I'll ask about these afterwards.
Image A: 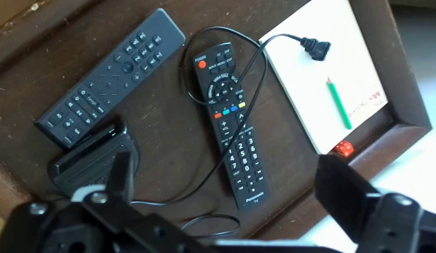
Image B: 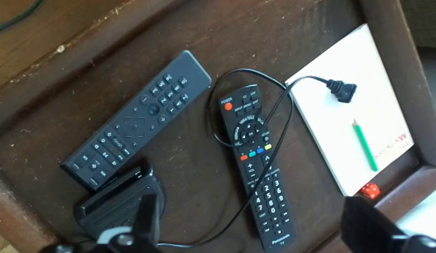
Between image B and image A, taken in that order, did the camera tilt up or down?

down

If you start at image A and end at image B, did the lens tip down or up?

up

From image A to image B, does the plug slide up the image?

no

